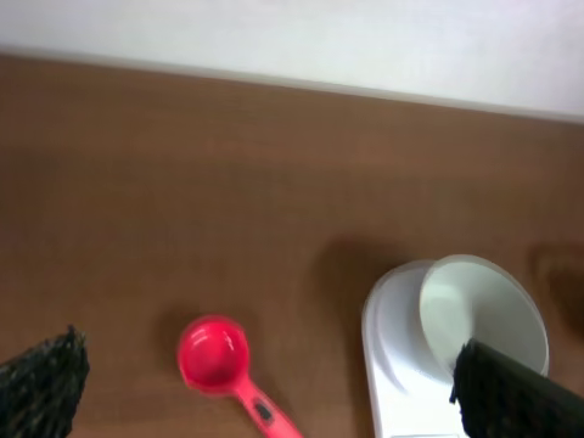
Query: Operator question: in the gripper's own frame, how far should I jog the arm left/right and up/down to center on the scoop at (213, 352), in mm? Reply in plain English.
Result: To line the gripper up with the scoop at (213, 352) in its own frame, it should move 57mm left and 188mm down.
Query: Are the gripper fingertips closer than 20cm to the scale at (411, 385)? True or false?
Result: False.
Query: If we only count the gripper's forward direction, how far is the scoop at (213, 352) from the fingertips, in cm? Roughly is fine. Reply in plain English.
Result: The forward offset of the scoop at (213, 352) from the gripper's fingertips along the approach axis is 19cm.
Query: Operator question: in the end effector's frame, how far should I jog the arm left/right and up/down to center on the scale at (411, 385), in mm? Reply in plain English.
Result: In the tool frame, pointing the fingers straight at the scale at (411, 385) calls for a shift of 117mm right and 208mm down.
